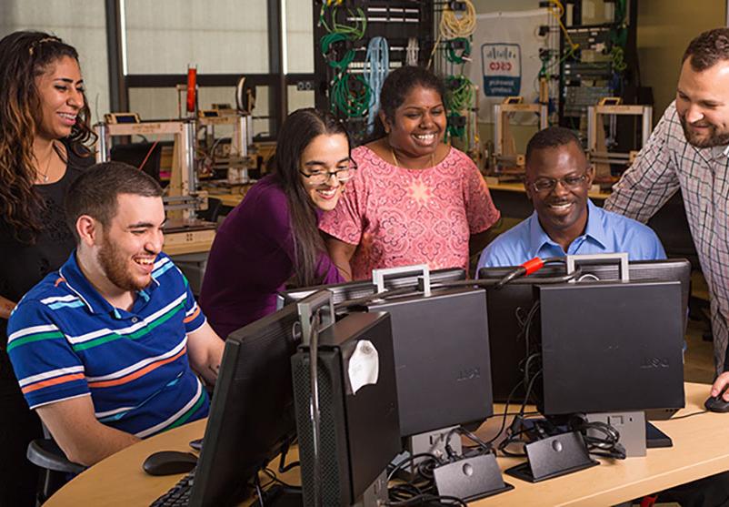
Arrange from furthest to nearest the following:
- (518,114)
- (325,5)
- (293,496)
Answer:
1. (518,114)
2. (325,5)
3. (293,496)

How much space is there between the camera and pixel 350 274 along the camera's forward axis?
2.99 metres

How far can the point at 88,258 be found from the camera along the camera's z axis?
2162 mm

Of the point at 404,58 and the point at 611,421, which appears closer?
the point at 611,421

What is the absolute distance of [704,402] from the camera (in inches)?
90.5

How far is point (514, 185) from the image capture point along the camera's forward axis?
6.13 m

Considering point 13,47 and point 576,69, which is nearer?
point 13,47

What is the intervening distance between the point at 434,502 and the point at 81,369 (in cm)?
78

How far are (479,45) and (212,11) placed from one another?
2.31 metres

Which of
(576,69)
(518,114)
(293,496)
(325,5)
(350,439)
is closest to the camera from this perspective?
(350,439)

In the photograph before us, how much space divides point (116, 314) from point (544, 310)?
35.5 inches

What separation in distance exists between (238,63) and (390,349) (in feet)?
24.7

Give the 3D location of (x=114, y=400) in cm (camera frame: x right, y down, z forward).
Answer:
(-54, 32, 214)

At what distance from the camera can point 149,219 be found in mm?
2180

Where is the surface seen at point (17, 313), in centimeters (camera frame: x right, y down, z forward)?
(-72, 12, 206)

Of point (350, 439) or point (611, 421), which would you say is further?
point (611, 421)

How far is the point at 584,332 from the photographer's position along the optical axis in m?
1.91

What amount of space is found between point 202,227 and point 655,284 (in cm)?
303

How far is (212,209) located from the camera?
507 cm

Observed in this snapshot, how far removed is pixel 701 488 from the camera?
229cm

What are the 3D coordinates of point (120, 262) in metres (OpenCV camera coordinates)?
(-0.53, 0.02, 2.15)

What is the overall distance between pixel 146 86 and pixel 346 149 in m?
5.98

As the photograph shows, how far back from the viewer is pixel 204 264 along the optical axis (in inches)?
186
